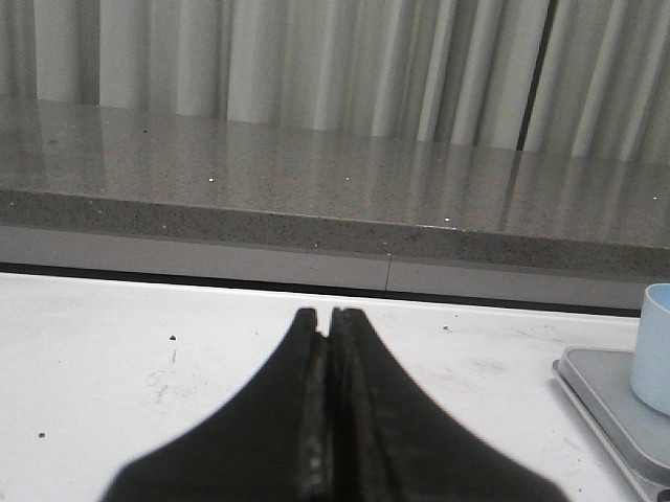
Find the depth of the spot at pixel (495, 317).
0.595 m
Is the spot at pixel (387, 88) nearer than 1.5 m to the camera or not?
yes
Tell me how far it is between the spot at pixel (387, 117) and the spot at pixel (98, 302).
0.766 m
